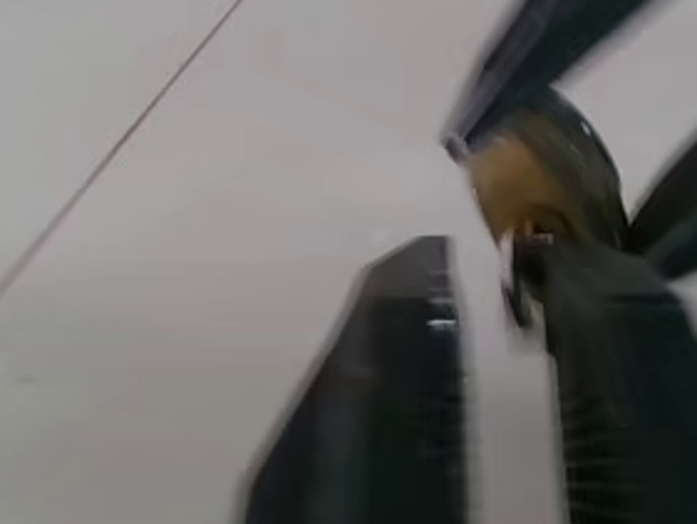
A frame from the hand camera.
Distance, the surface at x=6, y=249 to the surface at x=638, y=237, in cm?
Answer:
About 22.6 cm apart.
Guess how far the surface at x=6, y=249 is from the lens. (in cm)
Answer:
Maybe 29.9 cm.
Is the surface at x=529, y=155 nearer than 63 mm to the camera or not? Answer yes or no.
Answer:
No
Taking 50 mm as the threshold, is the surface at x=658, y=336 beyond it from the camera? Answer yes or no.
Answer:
Yes
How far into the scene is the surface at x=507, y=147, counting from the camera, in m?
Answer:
0.108 m or so.
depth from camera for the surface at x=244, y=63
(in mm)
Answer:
Roughly 386 mm from the viewpoint.
